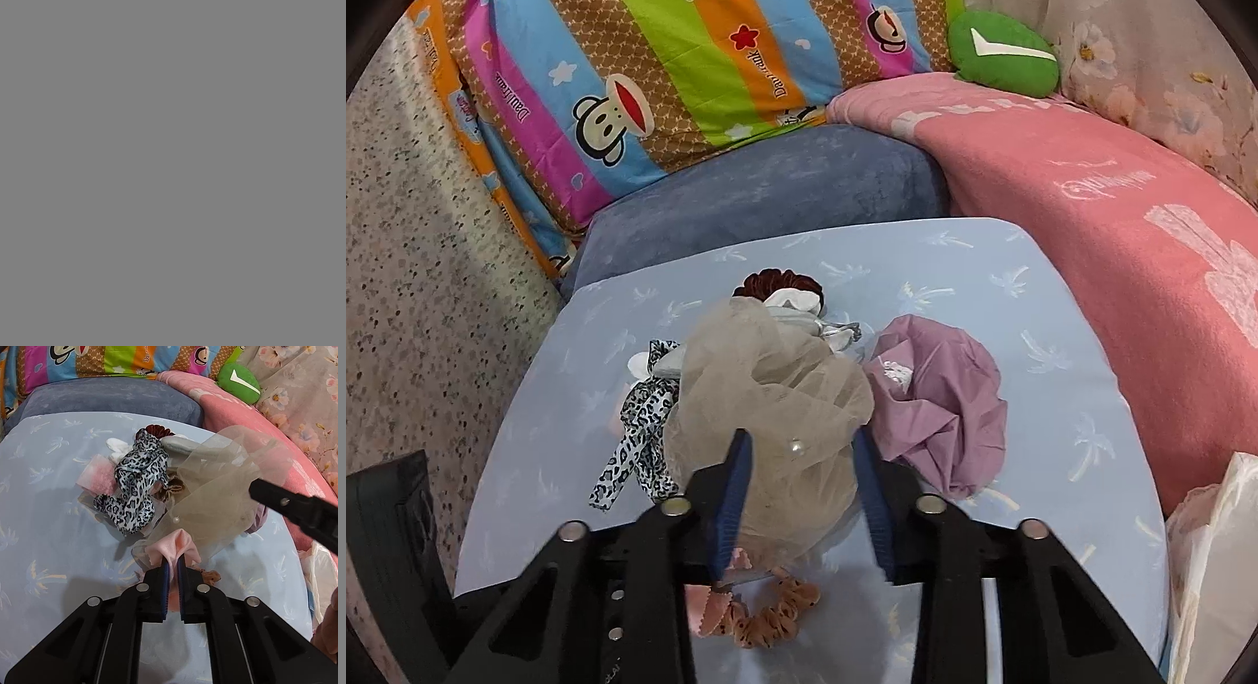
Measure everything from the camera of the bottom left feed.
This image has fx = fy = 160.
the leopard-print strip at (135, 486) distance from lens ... 12.3 cm
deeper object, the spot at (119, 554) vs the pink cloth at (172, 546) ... the spot at (119, 554)
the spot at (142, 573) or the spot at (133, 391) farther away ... the spot at (133, 391)
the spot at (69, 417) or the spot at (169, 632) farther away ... the spot at (69, 417)
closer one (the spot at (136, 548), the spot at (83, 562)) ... the spot at (83, 562)
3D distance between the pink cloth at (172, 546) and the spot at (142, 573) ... 6.7 cm
